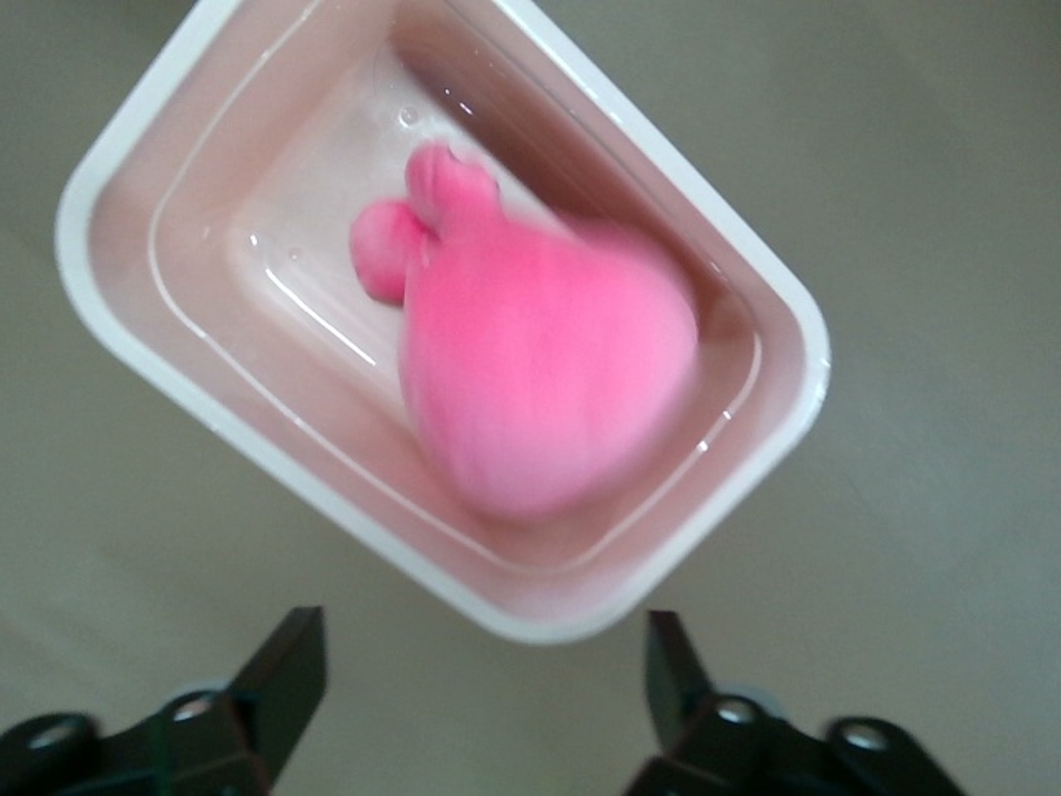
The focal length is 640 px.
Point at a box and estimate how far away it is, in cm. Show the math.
Position in the image: (118, 166)
Edges: (161, 53), (740, 502)
Size in pixels = √((740 - 161)² + (502 - 53)²) = 733 px
Real size ≈ 33.9 cm
Depth = focal length × real size / size in pixels = 640 × 33.9 / 733 = 29.6 cm
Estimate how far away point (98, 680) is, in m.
0.483
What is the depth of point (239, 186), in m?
0.396
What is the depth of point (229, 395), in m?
0.322
